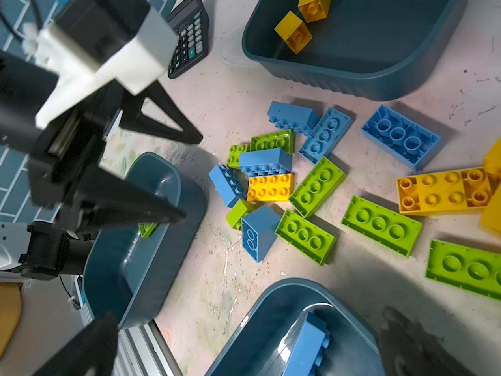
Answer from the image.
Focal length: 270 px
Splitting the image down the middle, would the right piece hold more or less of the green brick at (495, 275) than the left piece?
more

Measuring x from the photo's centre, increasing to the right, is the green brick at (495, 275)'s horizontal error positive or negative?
positive

